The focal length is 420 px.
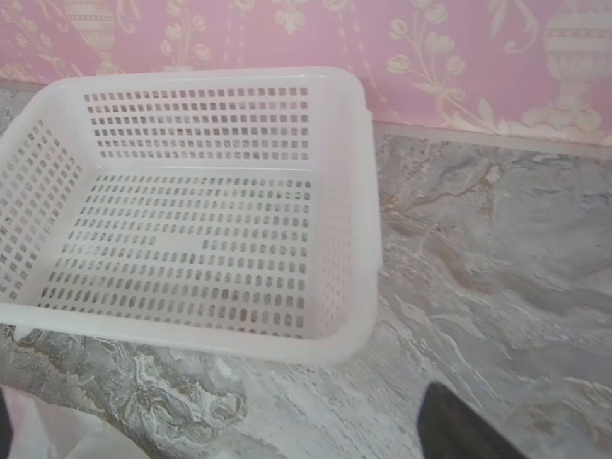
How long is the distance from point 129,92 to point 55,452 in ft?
1.023

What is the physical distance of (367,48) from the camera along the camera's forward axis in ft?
1.520

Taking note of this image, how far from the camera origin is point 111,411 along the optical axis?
1.100ft

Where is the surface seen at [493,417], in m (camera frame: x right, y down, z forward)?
(0.120, 0.116, 0.345)

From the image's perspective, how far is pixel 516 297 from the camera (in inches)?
15.52

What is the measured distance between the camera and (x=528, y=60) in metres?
0.447

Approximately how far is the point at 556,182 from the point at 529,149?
0.044 meters

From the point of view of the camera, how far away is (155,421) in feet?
1.093

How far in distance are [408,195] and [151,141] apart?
277 mm

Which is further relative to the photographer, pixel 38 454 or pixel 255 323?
pixel 255 323

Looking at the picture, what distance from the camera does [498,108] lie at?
0.493m

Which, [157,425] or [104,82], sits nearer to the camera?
[157,425]

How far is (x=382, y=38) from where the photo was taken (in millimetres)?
452

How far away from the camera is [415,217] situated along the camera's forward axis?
439mm

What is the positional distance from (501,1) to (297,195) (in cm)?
24.6

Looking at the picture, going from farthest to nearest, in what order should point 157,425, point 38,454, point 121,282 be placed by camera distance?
point 121,282
point 157,425
point 38,454

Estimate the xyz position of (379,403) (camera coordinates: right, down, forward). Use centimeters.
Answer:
(4.8, 11.5, 34.7)

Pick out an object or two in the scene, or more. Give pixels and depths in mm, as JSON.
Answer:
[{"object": "white perforated basket", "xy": [125, 323], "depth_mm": 262}]
